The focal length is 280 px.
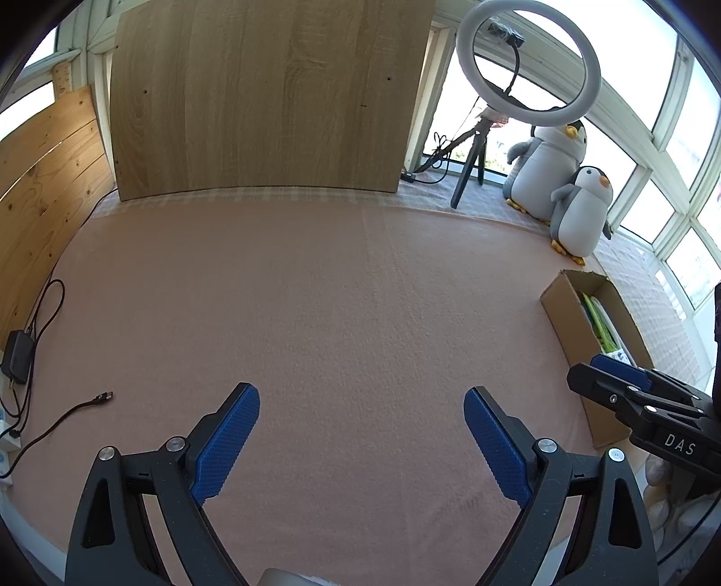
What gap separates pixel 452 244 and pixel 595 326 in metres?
0.274

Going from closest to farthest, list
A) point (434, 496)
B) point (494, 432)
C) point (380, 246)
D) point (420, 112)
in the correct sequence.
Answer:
point (494, 432) → point (434, 496) → point (380, 246) → point (420, 112)

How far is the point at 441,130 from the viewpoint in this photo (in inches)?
18.82

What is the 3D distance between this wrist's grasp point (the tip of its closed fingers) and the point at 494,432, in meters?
0.069

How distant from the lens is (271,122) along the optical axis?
1.143 feet

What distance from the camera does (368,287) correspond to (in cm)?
32.1

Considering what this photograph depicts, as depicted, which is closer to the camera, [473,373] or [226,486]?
[226,486]

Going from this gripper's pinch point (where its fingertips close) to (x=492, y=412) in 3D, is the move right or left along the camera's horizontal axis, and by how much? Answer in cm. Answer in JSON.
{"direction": "right", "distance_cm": 4.7}

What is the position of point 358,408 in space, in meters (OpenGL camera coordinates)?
(-0.003, -0.089, -0.235)

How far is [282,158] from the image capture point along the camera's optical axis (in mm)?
394

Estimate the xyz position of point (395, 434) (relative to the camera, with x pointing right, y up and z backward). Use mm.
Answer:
(30, -112, -225)

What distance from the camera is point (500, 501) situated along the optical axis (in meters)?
0.191

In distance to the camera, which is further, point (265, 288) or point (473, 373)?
point (265, 288)

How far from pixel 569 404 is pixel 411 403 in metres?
0.221

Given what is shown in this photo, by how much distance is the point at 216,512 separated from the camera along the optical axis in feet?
0.509

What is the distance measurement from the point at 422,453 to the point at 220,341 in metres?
0.218

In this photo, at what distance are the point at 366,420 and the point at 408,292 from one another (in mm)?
160

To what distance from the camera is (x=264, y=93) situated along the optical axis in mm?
311

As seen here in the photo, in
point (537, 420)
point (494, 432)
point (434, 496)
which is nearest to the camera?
point (494, 432)

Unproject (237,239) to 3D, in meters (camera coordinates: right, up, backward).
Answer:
(-0.166, 0.091, -0.338)

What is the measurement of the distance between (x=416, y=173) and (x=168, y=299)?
0.517 meters

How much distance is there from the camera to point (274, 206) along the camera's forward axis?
0.392 m

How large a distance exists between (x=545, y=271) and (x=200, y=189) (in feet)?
2.064

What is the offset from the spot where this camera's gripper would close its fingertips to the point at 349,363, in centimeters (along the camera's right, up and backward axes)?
(-1.2, -1.9, -13.0)

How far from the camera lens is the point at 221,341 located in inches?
9.82

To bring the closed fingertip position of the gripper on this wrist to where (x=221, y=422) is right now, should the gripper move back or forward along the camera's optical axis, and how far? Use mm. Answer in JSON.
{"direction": "back", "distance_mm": 52}

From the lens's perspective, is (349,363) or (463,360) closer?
(349,363)
